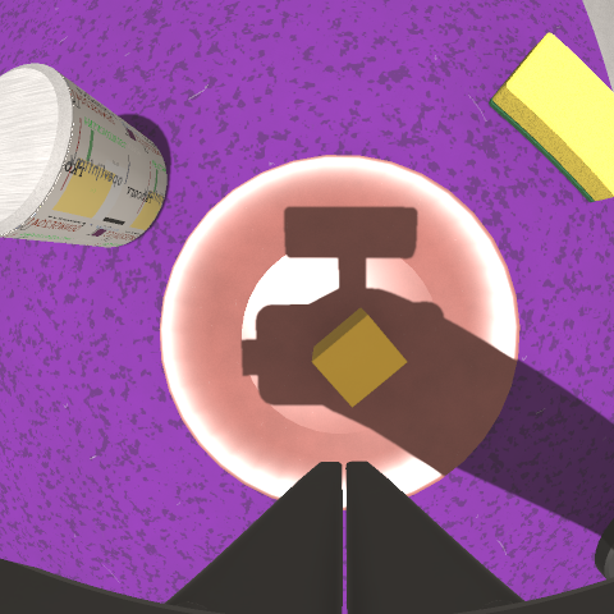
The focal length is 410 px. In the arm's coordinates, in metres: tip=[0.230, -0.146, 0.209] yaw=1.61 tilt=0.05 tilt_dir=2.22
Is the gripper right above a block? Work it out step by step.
Block: pixel (357, 357)
Where the gripper would land: (333, 371)
Error right in the picture ≈ 0.010 m
Error up in the picture ≈ 0.017 m
Picture right, in the arm's axes = (cos(yaw), sin(yaw)) = (cos(1.61), sin(1.61)) = (-0.039, 0.999)
Picture up, in the arm's axes = (-sin(yaw), cos(yaw)) = (-0.999, -0.039)
Move = error right * picture right + error up * picture up = 0.010 * (-0.039, 0.999) + 0.017 * (-0.999, -0.039) = (-0.017, 0.009) m
Goal = tip + move = (0.230, -0.146) + (-0.017, 0.009) = (0.213, -0.137) m
Distance to move = sqrt((-0.017)^2 + 0.009^2) = 0.019 m
Lined up (within 0.02 m)? 0.019 < 0.02, so yes
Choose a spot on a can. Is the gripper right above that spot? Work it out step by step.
Can: pixel (53, 164)
Where the gripper would land: (333, 371)
Error right in the picture ≈ -0.103 m
Error up in the picture ≈ 0.099 m
Picture right, in the arm's axes = (cos(yaw), sin(yaw)) = (cos(1.61), sin(1.61)) = (-0.039, 0.999)
Picture up, in the arm's axes = (-sin(yaw), cos(yaw)) = (-0.999, -0.039)
Move = error right * picture right + error up * picture up = -0.103 * (-0.039, 0.999) + 0.099 * (-0.999, -0.039) = (-0.095, -0.107) m
Goal = tip + move = (0.230, -0.146) + (-0.095, -0.107) = (0.135, -0.253) m
Distance to move = sqrt((-0.095)^2 + (-0.107)^2) = 0.143 m
Lined up (within 0.02 m)? 0.143 >= 0.02, so no
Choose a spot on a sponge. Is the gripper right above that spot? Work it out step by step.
Sponge: pixel (572, 119)
Where the gripper would land: (333, 371)
Error right in the picture ≈ 0.142 m
Error up in the picture ≈ 0.149 m
Picture right, in the arm's axes = (cos(yaw), sin(yaw)) = (cos(1.61), sin(1.61)) = (-0.039, 0.999)
Picture up, in the arm's axes = (-sin(yaw), cos(yaw)) = (-0.999, -0.039)
Move = error right * picture right + error up * picture up = 0.142 * (-0.039, 0.999) + 0.149 * (-0.999, -0.039) = (-0.154, 0.136) m
Goal = tip + move = (0.230, -0.146) + (-0.154, 0.136) = (0.076, -0.010) m
Distance to move = sqrt((-0.154)^2 + 0.136^2) = 0.205 m
Lined up (within 0.02 m)? 0.205 >= 0.02, so no
